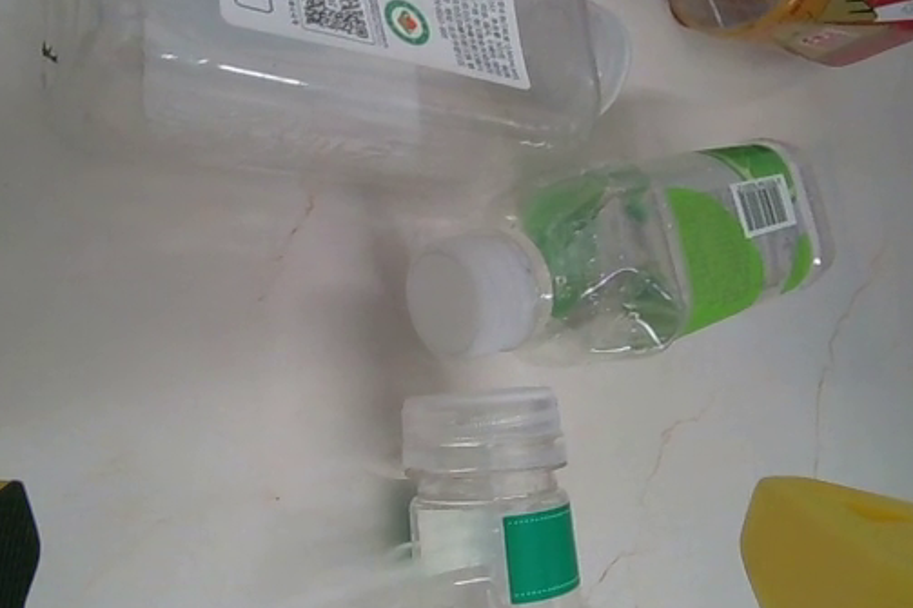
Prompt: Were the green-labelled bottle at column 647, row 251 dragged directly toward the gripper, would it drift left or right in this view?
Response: left

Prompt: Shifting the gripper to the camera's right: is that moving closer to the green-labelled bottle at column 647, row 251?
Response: yes

